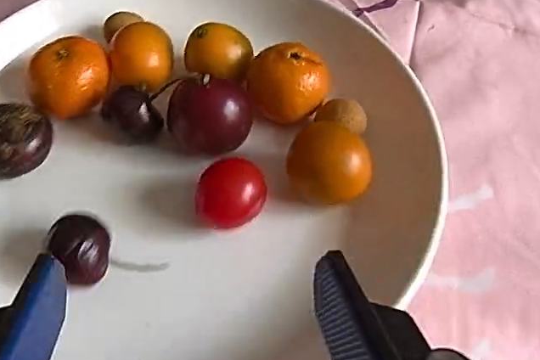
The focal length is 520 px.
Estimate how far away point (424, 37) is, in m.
0.309
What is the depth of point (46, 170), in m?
0.255
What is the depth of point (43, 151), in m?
0.250
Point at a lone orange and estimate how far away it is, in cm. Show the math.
Location: (329, 163)
Edges: (289, 147), (371, 181)
Apparent span = √((371 − 289)² + (181 − 147)²) = 89 px
Actual span ≈ 3.8 cm
Distance from the camera = focal length × actual span / apparent span = 520 × 3.8 / 89 = 22.2 cm
